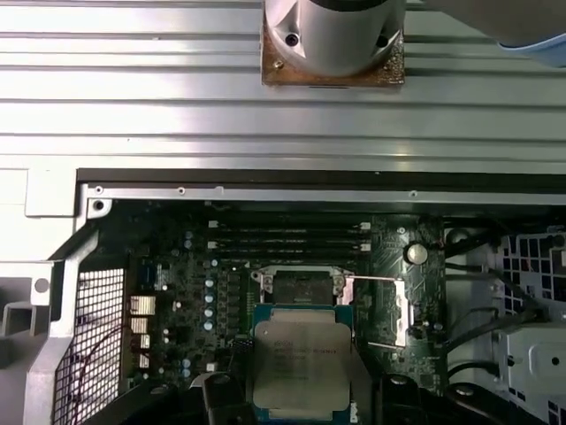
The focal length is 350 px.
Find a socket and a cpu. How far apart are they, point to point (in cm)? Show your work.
Socket: at (301, 287), depth ≈ 34.6 cm
Cpu: at (301, 363), depth ≈ 15.2 cm
Difference across the image ≈ 1.2 cm
Depth difference = 34.6 - 15.2 = 19.4 cm
Total distance = √(difference across the image² + depth difference²) = √(1.2² + 19.4²) = 19.4 cm
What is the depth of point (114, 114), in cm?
39.1
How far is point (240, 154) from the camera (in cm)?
38.5
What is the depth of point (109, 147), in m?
0.387
